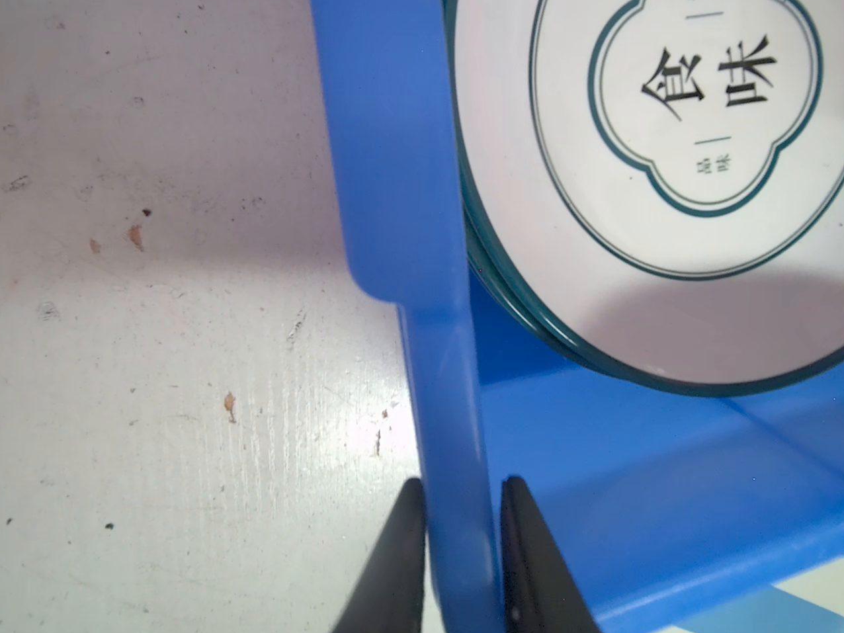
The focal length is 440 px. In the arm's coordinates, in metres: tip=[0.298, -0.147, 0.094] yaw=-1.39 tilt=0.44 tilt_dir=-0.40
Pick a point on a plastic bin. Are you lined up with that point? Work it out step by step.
Plastic bin: pixel (696, 497)
Where the gripper would land: (460, 509)
Gap right in the picture ≈ 0.062 m
Gap up in the picture ≈ -0.009 m (measured parallel to the ground, though from here the point appears above the landing spot)
Picture right, in the arm's axes = (cos(yaw), sin(yaw)) = (cos(-1.39), sin(-1.39)) = (0.180, -0.984)
Picture up, in the arm's axes = (-sin(yaw), cos(yaw)) = (0.984, 0.180)
Move = gap right × picture right + gap up × picture up = 0.062 × (0.180, -0.984) + (-0.009) × (0.984, 0.180) = (0.002, -0.063) m
Goal = tip + move = (0.298, -0.147) + (0.002, -0.063) = (0.300, -0.210) m
Length of the move = √(0.002² + (-0.063)²) = 0.063 m
Lined up (within 0.02 m)? 0.063 ≥ 0.02, so no
